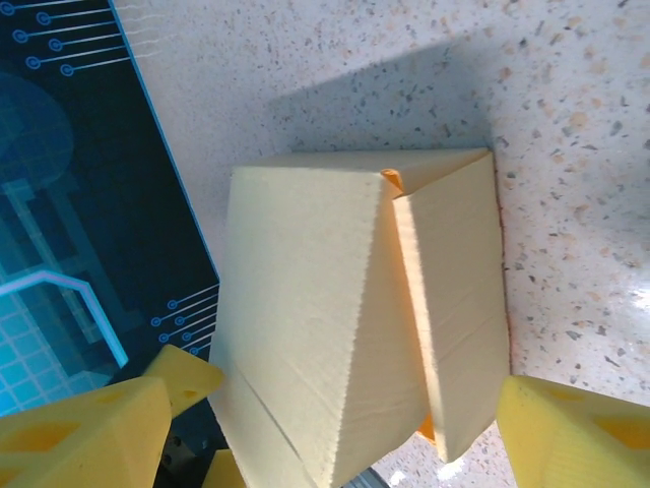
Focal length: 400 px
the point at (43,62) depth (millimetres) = 606
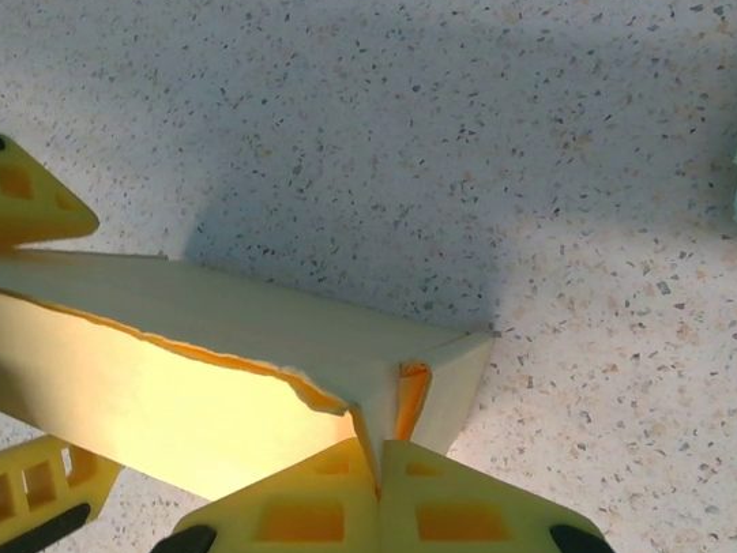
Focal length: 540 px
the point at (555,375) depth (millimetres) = 192
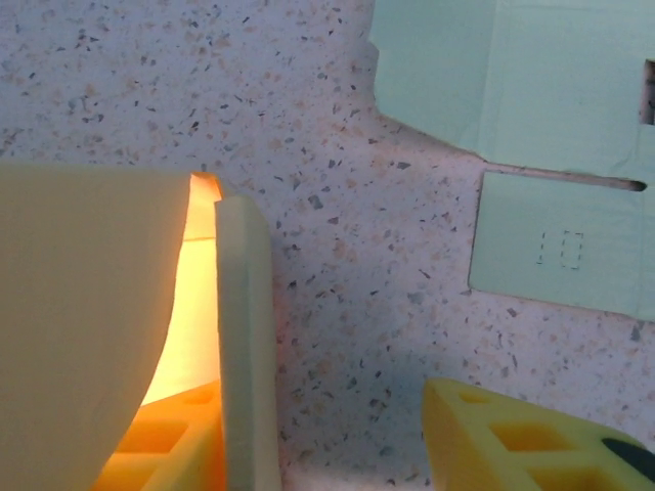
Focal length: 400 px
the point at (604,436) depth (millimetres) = 63
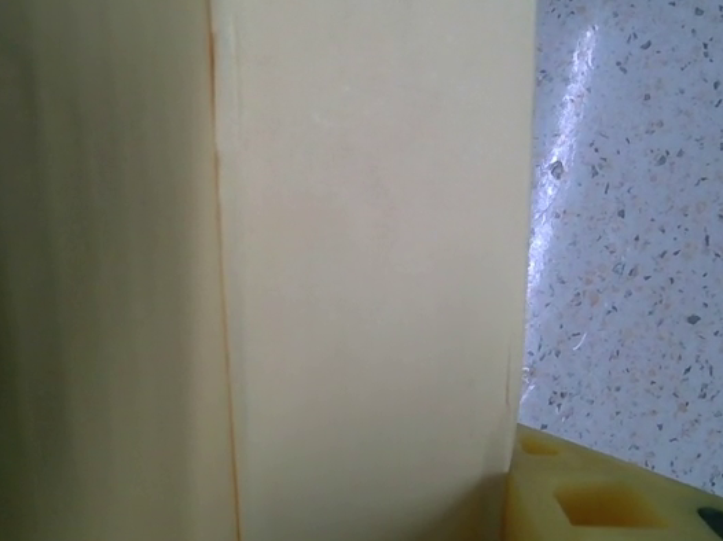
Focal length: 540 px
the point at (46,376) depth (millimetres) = 49
